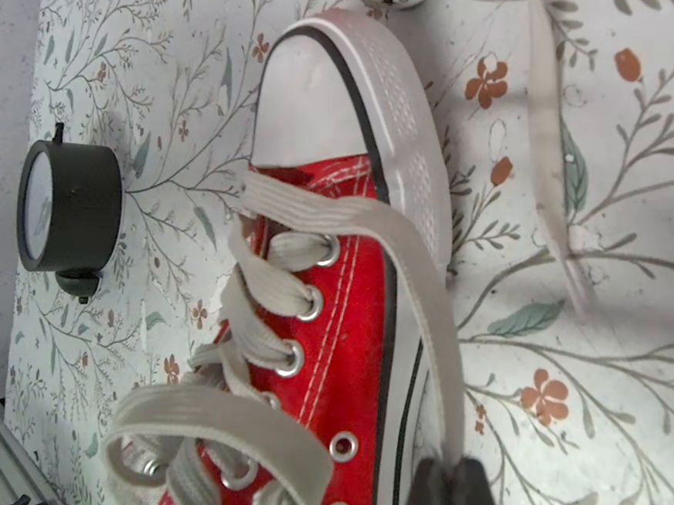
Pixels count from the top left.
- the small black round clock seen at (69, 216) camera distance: 38.7 centimeters
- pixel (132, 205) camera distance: 39.3 centimeters
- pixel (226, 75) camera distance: 29.9 centimeters
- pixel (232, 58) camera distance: 29.4 centimeters
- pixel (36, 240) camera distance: 41.7 centimeters
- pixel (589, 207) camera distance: 13.9 centimeters
